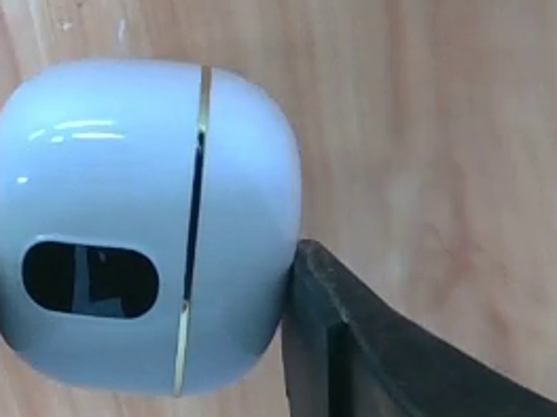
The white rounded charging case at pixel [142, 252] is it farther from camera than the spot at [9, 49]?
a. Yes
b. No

b. No

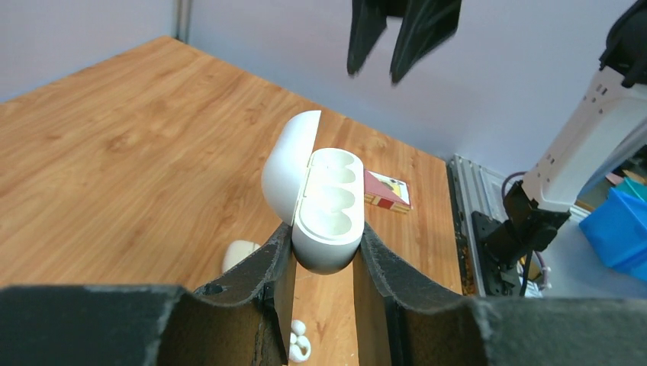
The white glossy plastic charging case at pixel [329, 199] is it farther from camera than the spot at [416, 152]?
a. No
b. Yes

a. No

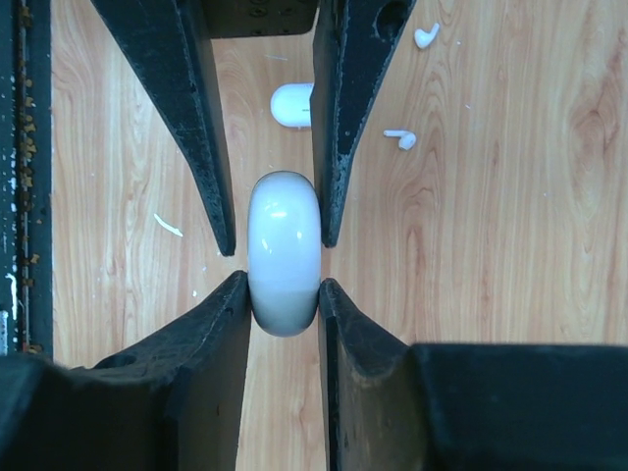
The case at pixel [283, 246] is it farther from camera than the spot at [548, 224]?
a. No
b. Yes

a. No

